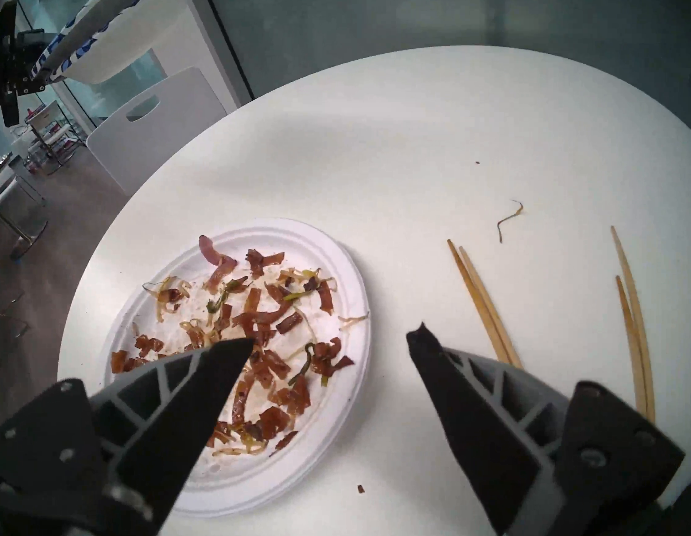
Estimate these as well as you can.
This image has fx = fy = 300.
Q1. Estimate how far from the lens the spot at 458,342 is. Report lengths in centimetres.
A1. ~21.5cm

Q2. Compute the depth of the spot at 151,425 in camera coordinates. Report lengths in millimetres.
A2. ~63mm

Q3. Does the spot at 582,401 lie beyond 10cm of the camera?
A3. nope

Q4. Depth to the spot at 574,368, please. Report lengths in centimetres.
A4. ~18.4cm

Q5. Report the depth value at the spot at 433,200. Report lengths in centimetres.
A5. ~30.5cm

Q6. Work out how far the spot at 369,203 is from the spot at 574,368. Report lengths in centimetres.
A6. ~23.5cm

